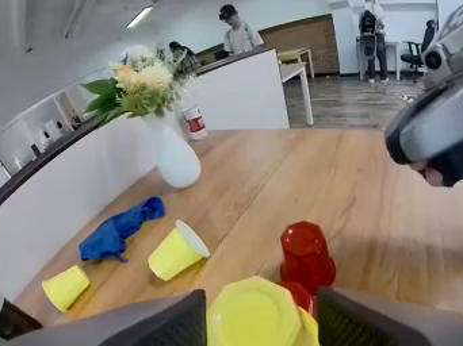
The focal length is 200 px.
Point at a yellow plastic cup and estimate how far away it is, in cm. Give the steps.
Location: (183, 249)
Edges: (162, 240), (189, 267)
Size in the image = √((189 - 162)² + (267 - 240)²) = 38 px
Actual size ≈ 5.7 cm
Depth = focal length · actual size / size in the image = 200 · 5.7 / 38 = 30.0 cm
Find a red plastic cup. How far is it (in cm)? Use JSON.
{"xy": [309, 265], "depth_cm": 20.5}
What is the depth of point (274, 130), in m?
0.661
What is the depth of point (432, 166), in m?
0.145
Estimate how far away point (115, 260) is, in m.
0.360
